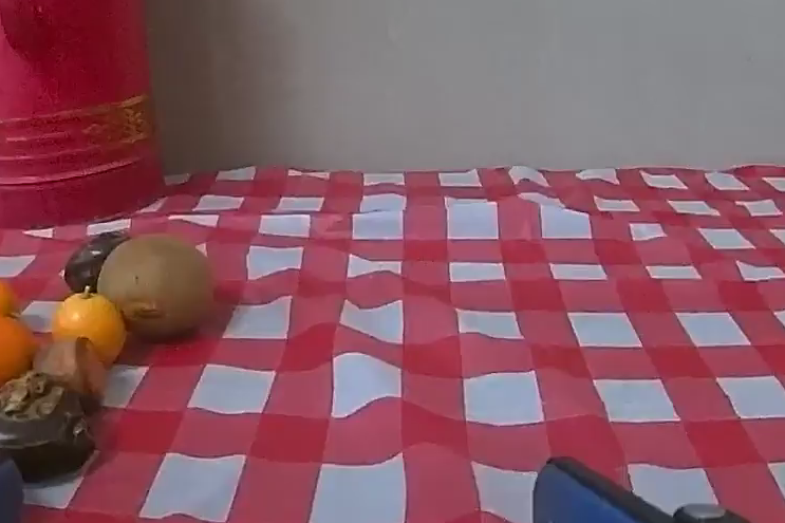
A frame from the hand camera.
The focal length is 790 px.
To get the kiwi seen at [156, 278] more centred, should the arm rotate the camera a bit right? no
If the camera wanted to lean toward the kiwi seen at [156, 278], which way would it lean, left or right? left
